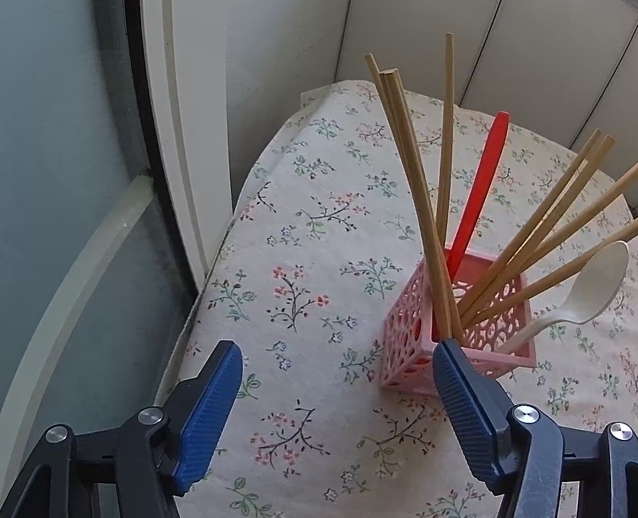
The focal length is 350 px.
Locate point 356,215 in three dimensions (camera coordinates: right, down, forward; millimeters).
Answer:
(39, -46, 365)

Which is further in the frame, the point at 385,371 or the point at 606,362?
the point at 606,362

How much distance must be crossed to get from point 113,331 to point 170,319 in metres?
0.084

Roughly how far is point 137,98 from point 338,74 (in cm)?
102.6

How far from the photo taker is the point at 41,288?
0.411ft

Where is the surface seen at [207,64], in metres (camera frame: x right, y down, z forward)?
(-0.068, -0.115, 0.179)

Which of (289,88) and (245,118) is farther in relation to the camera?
(289,88)

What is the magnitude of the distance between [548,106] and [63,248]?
1.166 m

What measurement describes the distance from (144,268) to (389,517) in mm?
243

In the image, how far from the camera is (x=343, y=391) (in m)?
0.255

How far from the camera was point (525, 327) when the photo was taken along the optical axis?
7.37 inches

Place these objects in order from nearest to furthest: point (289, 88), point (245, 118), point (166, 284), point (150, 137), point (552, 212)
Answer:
point (150, 137) → point (552, 212) → point (166, 284) → point (245, 118) → point (289, 88)

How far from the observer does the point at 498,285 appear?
0.212 meters

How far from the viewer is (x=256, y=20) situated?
0.433 metres

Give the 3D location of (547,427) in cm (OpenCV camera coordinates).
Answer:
(5.3, 4.0, 6.3)

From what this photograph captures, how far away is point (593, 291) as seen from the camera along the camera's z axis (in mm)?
146

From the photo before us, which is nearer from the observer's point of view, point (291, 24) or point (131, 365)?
point (131, 365)

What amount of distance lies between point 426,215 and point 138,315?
0.195m

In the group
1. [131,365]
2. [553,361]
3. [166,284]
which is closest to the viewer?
[131,365]

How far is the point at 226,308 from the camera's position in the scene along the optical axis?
27.2 cm

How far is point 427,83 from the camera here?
0.938 metres

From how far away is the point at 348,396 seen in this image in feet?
0.830

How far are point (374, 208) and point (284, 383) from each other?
209mm
